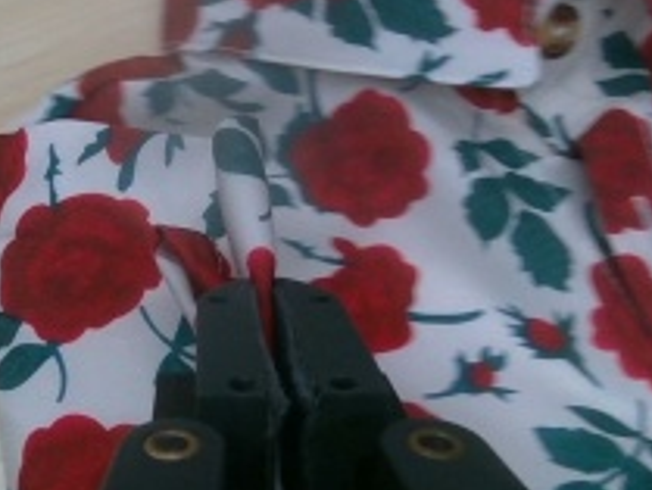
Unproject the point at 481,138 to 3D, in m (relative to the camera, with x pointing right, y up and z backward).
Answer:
(0.037, 0.026, -0.178)

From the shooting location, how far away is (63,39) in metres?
0.192

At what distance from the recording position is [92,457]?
12.4cm

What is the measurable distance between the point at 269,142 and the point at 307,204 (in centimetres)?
2.0

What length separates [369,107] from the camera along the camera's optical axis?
0.560 feet

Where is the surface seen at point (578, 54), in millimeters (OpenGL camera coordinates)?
(61, 47, -186)

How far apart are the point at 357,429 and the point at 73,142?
122 millimetres

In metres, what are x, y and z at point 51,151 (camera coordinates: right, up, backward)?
(-0.070, 0.024, -0.165)

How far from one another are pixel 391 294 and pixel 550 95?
0.219 feet

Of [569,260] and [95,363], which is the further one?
[569,260]

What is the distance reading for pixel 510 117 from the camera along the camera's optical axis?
0.600ft

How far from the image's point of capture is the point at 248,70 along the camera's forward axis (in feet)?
0.555

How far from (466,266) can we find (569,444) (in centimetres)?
4.4

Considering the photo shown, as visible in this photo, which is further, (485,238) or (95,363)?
(485,238)

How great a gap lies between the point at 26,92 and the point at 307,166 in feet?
0.275

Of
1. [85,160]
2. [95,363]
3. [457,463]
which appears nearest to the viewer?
[457,463]

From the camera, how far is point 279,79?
0.559 feet

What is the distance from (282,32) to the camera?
0.549 feet

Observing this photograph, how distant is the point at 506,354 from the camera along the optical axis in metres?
0.160

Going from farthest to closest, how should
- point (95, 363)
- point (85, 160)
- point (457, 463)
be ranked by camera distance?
point (85, 160) > point (95, 363) > point (457, 463)

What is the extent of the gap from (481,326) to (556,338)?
1.6 centimetres

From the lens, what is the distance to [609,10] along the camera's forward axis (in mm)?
186
